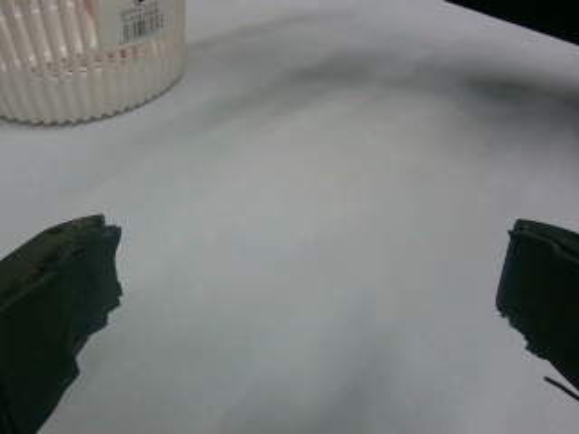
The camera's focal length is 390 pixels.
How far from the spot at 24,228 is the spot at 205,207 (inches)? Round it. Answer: Around 3 inches, point to point.
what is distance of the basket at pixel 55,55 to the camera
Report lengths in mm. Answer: Estimated at 199 millimeters.
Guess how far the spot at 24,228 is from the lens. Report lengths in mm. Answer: Around 175 millimeters.
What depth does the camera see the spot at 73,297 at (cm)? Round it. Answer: Looks like 7 centimeters.
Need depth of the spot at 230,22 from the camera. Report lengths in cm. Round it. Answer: 38 centimeters.
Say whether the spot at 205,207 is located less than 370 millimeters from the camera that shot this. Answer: yes
